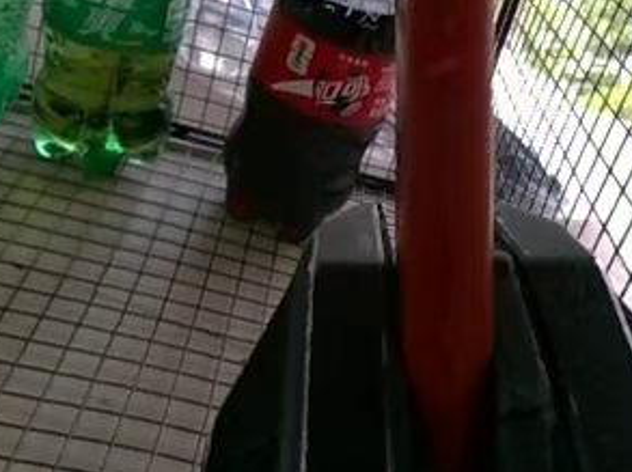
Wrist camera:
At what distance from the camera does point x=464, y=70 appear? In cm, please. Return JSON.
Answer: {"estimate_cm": 6.1}
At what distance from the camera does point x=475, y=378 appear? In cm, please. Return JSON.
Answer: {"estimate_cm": 6.7}
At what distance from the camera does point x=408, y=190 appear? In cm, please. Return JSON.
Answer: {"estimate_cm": 6.4}
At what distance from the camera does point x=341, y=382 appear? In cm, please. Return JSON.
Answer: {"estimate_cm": 6.4}
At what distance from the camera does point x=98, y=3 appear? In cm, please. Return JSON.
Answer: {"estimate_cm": 31.1}
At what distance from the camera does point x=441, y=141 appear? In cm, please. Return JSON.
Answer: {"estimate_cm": 6.2}
